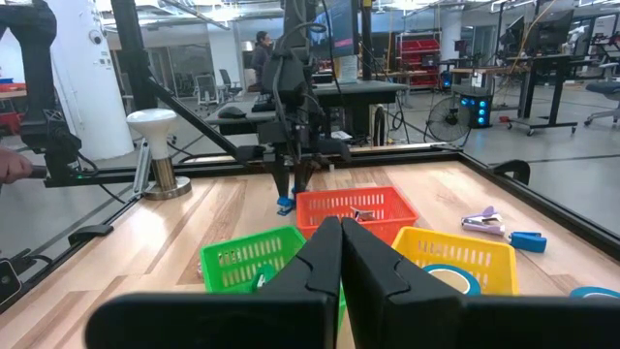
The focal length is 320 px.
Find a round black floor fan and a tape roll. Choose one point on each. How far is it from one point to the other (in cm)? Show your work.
Round black floor fan: at (449, 127), depth ≈ 340.1 cm
Tape roll: at (450, 274), depth ≈ 33.0 cm
Gap across the image ≈ 149.6 cm
Depth gap = 340.1 - 33.0 = 307.1 cm
Total distance = √(gap across the image² + depth gap²) = √(149.6² + 307.1²) = 341.6 cm
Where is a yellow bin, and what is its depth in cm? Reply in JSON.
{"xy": [482, 257], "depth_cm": 32.9}
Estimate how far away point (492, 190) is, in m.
0.58
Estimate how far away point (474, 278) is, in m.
0.32
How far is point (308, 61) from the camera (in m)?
0.53
